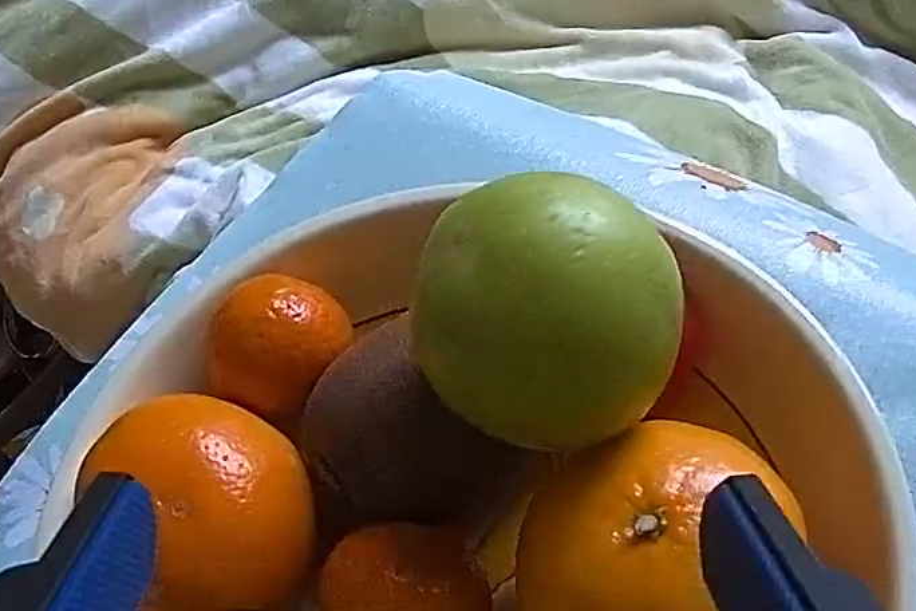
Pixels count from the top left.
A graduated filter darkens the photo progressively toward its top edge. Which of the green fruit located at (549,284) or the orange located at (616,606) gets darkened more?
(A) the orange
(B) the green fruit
(B) the green fruit
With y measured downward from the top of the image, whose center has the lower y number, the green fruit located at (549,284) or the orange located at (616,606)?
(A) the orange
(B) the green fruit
(B) the green fruit
